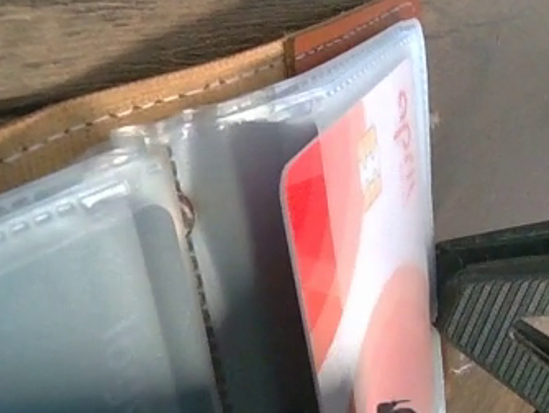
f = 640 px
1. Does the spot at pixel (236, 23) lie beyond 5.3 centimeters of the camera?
Yes.
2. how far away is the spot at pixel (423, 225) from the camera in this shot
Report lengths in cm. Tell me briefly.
12.2 centimeters from the camera.
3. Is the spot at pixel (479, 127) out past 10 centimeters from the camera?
Yes.
